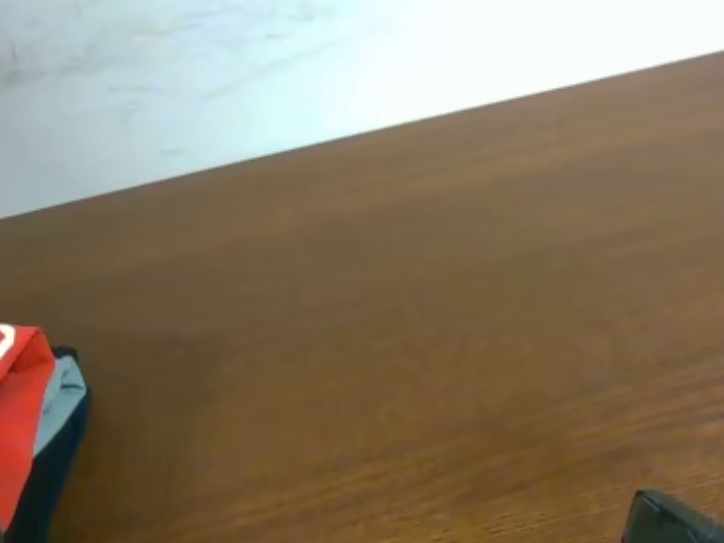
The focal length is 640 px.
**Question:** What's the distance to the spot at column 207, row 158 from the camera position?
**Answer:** That's 0.601 m.

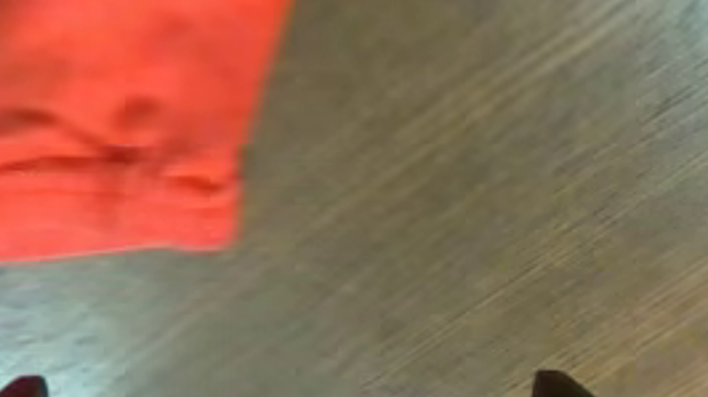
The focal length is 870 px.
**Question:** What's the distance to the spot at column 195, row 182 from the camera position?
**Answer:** That's 0.164 m.

